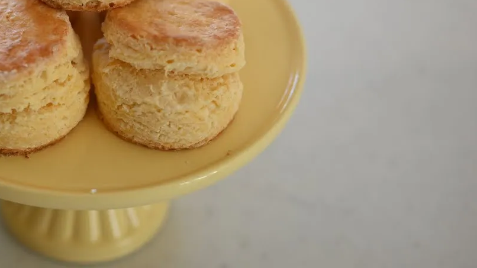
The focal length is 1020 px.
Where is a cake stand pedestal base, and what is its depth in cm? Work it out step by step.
Position in the image: (84, 230)
Edges: (9, 230), (158, 230)
Size in pixels = 158 - 9 = 149 px
True size ≈ 7.3 cm
Depth = focal length · true size / size in pixels = 1020 · 7.3 / 149 = 50.0 cm
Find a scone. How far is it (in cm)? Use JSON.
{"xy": [10, 74], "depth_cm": 40.3}
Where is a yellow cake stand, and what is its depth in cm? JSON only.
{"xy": [92, 160], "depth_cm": 42.2}
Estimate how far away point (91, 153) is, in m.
0.425
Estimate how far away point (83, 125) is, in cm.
44.2
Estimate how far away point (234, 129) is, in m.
0.434
